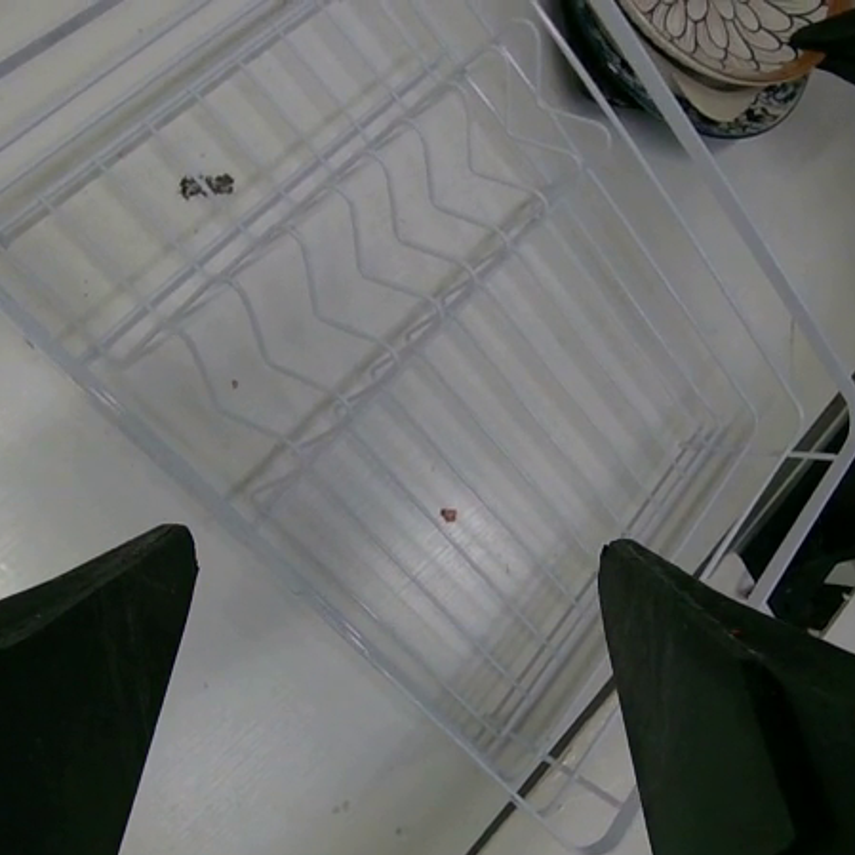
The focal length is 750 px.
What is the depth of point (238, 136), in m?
0.39
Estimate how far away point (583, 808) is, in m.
0.48
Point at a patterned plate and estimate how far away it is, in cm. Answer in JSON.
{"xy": [589, 39], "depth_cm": 45.5}
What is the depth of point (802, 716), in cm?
6.9
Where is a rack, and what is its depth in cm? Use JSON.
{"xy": [322, 242], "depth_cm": 41.1}
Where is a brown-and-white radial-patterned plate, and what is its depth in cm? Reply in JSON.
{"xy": [730, 39], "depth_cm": 49.7}
